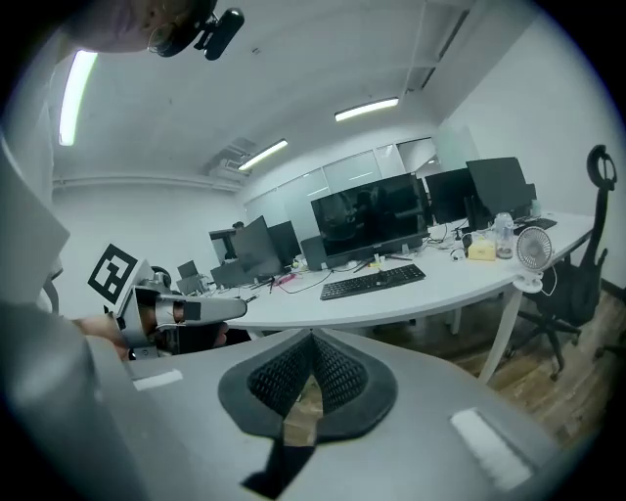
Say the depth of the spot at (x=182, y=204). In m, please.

2.49

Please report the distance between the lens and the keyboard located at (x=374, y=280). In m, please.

0.61

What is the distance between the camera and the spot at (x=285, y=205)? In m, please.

3.60

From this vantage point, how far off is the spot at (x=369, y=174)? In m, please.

2.94

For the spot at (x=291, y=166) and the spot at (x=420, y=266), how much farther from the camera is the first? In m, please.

2.71

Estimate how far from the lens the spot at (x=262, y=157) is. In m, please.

2.69

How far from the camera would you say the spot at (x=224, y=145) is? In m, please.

2.51

